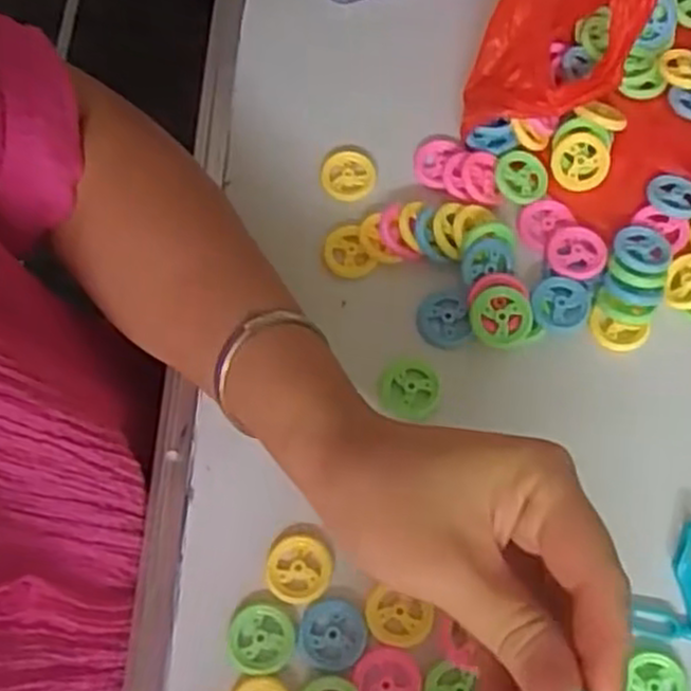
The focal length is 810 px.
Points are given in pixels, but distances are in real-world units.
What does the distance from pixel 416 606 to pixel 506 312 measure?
0.143 metres

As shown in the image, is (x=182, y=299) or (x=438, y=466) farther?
(x=182, y=299)

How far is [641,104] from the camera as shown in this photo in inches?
17.60

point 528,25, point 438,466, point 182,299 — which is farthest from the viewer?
point 528,25

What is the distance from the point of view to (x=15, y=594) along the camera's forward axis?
319 mm

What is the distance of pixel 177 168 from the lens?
381 millimetres

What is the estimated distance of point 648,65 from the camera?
0.447 meters

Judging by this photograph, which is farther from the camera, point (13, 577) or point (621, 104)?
point (621, 104)

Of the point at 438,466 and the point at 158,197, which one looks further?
the point at 158,197

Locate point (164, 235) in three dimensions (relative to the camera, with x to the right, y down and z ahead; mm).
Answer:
(-80, -49, 365)

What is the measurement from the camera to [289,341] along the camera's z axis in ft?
1.054

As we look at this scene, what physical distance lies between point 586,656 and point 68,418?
8.51 inches

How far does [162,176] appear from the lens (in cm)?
37.6

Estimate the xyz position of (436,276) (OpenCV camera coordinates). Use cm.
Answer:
(4.6, -3.5, 41.3)

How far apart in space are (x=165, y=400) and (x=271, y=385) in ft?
0.328

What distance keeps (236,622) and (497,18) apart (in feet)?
1.062

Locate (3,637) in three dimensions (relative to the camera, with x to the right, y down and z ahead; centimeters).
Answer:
(-13.2, 11.3, 31.7)

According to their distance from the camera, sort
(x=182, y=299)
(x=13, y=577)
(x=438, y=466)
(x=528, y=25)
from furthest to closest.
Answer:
(x=528, y=25)
(x=182, y=299)
(x=13, y=577)
(x=438, y=466)

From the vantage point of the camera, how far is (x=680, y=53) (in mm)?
449

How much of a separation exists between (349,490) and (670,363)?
19.8cm

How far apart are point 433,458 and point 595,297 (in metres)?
0.172

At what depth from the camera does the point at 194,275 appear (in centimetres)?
36.1

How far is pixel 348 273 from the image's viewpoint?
16.58 inches
